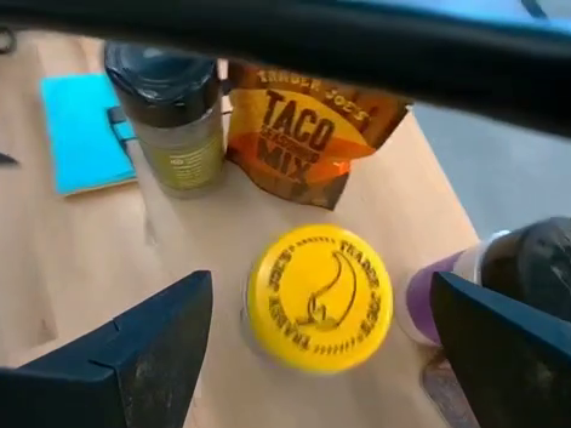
**Would denying that the green-filled jar at (x=169, y=109) is to the left of the dark-topped jar at (x=552, y=273) be a mistake?**
Yes.

**If the arm must stay on the far side of the orange taco mix packet at (x=308, y=127) from the dark-topped jar at (x=552, y=273), which side of the orange taco mix packet at (x=308, y=127) should it be on, right or left?**
Left.

**If the orange taco mix packet at (x=308, y=127) tows the green-filled jar at (x=169, y=109) behind it, which way is the pair heading in the image, left or right?**
Right.

**Would a line sliding down from the top of the photo reach the dark-topped jar at (x=552, y=273) before the orange taco mix packet at (x=308, y=127)?**
No.

